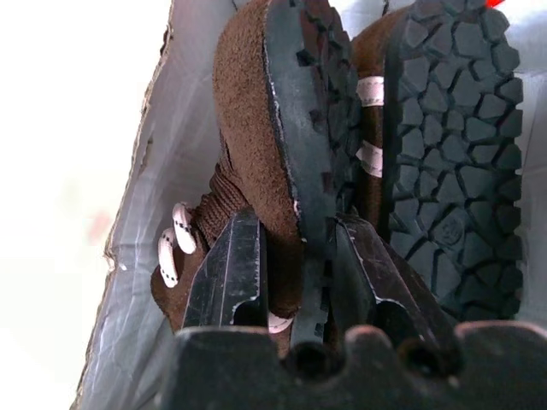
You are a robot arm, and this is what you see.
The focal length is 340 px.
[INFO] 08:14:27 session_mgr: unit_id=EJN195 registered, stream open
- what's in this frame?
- A dark gripper is reaching into a grey-lined box at a pair of brown shoes with black treaded soles and pinkish-white laces.
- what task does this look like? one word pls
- Grasping
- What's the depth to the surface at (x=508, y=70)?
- 0.114 m
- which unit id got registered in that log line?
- The registered unit id is EJN195.
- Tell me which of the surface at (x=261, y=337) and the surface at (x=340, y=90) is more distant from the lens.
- the surface at (x=340, y=90)
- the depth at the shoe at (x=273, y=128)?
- 0.081 m
